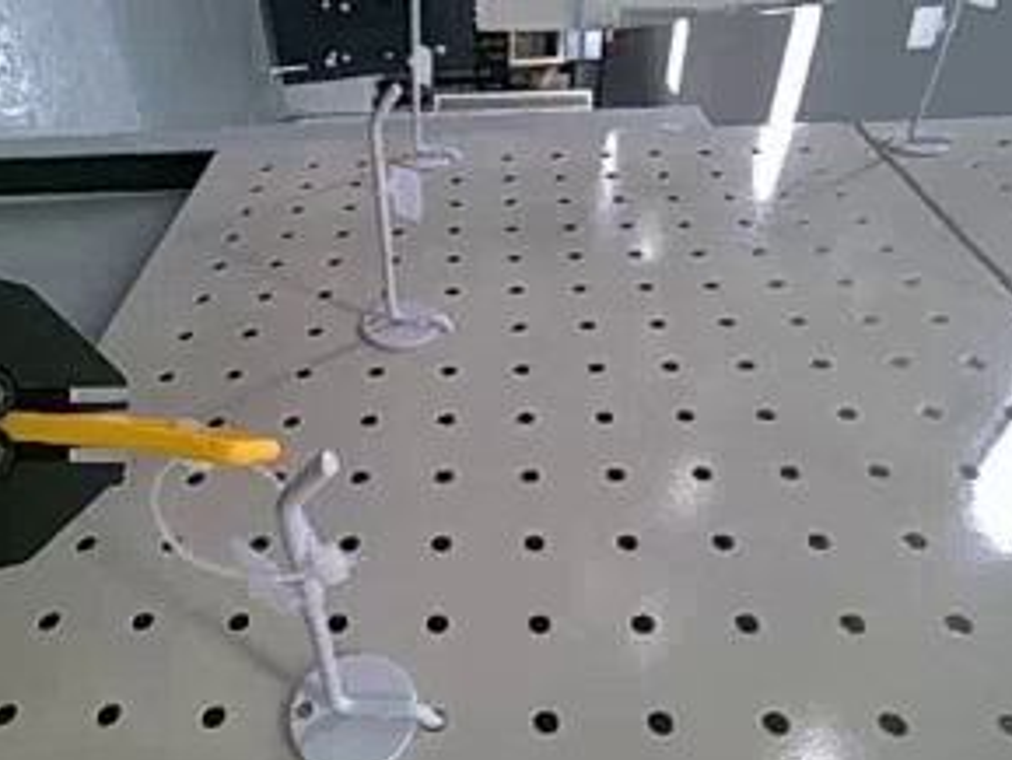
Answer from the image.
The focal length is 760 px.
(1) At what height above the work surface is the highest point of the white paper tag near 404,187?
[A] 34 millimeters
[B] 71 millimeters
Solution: B
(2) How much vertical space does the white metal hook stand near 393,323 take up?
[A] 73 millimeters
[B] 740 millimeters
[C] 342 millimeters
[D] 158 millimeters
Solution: A
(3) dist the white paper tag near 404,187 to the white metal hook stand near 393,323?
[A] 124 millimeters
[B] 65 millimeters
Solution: B
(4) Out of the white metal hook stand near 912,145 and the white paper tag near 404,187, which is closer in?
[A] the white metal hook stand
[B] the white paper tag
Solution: B
